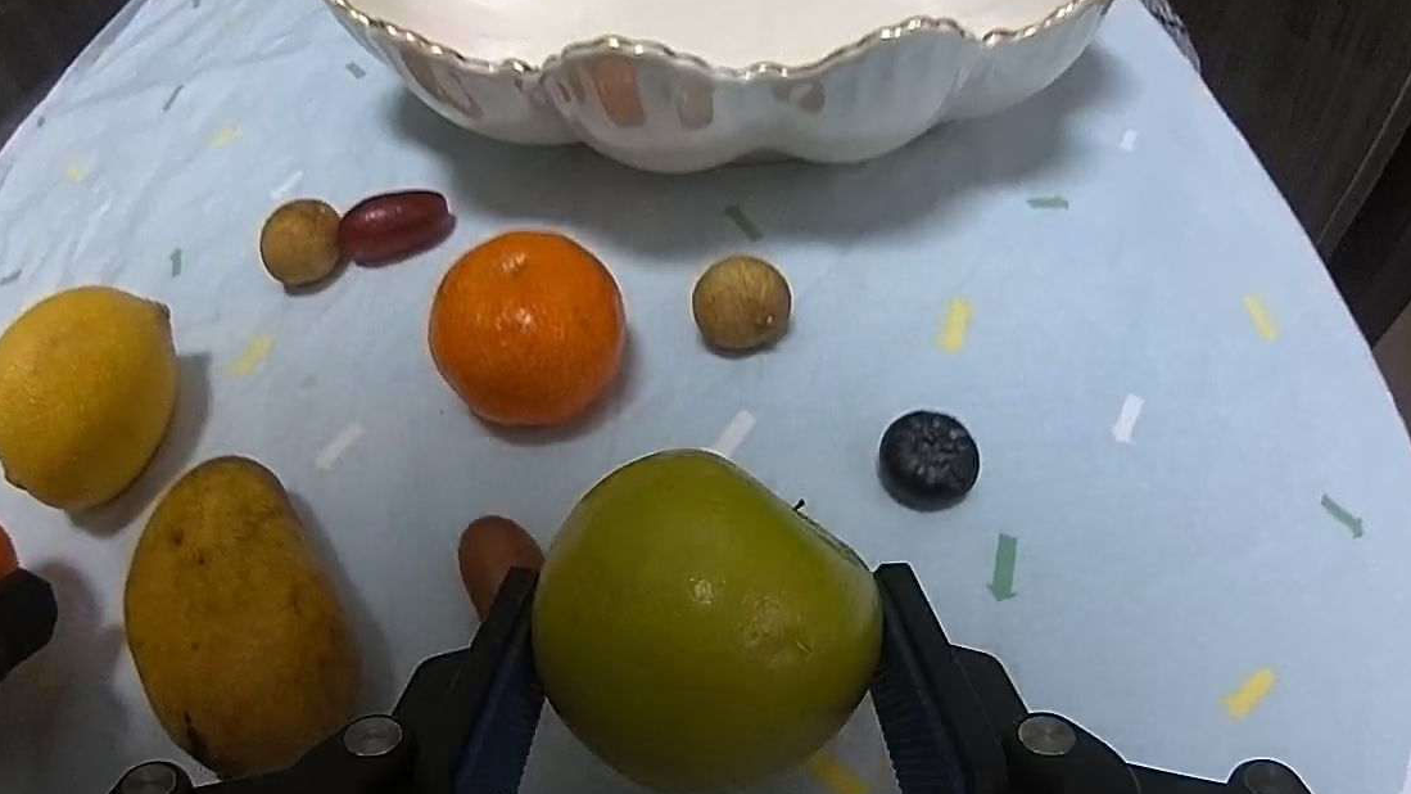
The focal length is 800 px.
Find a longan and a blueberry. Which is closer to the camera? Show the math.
Longan: pixel (740, 303), depth: about 18.1 cm
Blueberry: pixel (931, 456), depth: about 16.1 cm
Comparison: 16.1 < 18.1
Closer to the camera: blueberry
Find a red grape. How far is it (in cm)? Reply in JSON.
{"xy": [396, 226], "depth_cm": 21.3}
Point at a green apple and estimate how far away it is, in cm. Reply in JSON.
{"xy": [705, 637], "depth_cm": 8.6}
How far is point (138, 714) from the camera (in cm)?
13.8
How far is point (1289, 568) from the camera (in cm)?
14.5
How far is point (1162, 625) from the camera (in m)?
0.143
